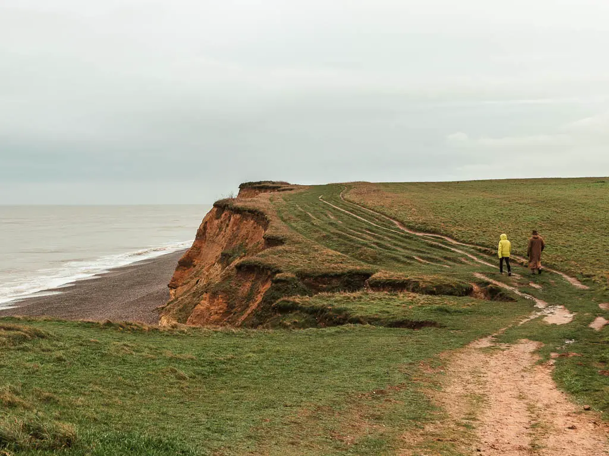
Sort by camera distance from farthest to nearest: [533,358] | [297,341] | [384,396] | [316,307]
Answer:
1. [316,307]
2. [297,341]
3. [533,358]
4. [384,396]

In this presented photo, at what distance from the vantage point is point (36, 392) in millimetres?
9047

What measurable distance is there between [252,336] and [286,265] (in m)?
10.5

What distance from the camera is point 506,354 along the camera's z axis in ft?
45.5

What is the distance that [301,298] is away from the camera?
73.5 feet

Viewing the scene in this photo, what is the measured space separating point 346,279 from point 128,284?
30836mm

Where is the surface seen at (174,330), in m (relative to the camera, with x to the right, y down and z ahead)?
(-4.38, 3.45, 16.94)

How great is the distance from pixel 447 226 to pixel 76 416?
112ft

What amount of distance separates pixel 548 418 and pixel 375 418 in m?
3.24

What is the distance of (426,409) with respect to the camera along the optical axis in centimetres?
986

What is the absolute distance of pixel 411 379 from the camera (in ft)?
39.0

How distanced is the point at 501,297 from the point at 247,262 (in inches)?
533

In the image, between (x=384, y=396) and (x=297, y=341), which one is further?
(x=297, y=341)

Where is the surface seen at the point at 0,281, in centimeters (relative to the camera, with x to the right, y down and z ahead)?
(-3080, 546, 5103)

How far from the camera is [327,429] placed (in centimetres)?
876

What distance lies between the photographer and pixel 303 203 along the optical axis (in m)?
53.0

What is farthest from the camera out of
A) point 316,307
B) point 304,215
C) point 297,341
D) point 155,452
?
point 304,215

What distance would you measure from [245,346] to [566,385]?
8.47 m

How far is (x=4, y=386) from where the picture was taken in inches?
352

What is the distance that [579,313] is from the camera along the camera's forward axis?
59.6 ft

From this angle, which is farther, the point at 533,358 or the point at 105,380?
the point at 533,358

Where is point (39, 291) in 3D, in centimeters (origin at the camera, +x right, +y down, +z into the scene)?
(-2391, 572, 4541)

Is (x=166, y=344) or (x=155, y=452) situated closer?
(x=155, y=452)
